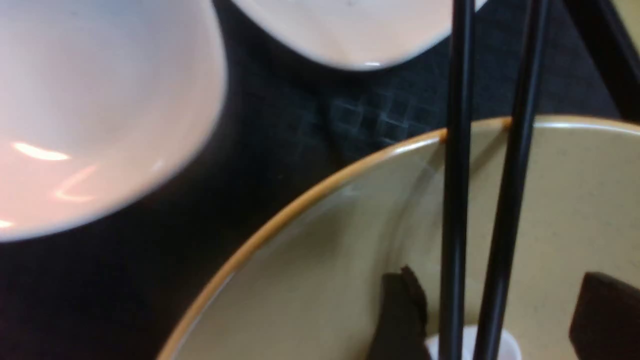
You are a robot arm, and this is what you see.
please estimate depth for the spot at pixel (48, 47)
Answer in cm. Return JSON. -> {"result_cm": 17.3}
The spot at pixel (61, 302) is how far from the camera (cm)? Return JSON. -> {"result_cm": 18.1}
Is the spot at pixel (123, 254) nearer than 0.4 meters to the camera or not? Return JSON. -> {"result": true}
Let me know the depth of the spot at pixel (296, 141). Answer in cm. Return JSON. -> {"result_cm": 18.5}
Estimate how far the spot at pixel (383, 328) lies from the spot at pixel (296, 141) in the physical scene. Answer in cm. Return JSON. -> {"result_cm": 10.7}
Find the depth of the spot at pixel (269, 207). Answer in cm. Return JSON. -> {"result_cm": 18.6}
